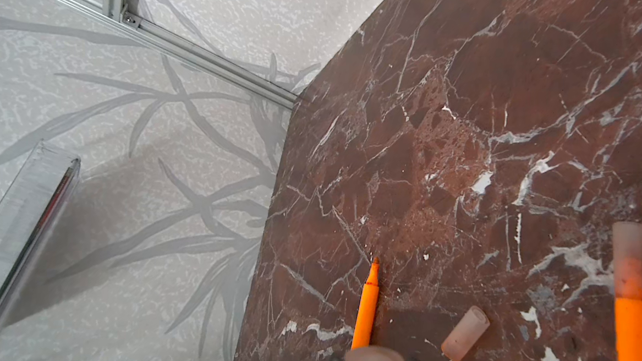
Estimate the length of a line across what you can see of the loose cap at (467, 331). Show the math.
Actual span ≈ 3.9 cm
Endpoints: (447, 357), (484, 311)
Span in the image = √((484 - 447)² + (357 - 311)²) = 59 px
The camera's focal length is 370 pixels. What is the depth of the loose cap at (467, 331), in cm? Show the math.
Depth = focal length · actual span / span in the image = 370 · 3.9 / 59 = 24.5 cm
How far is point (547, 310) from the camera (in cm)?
22.0
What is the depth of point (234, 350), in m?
0.709
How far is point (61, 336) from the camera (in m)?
0.581
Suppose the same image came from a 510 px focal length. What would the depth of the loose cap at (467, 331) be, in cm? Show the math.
Depth = focal length · actual span / span in the image = 510 · 3.9 / 59 = 33.7 cm
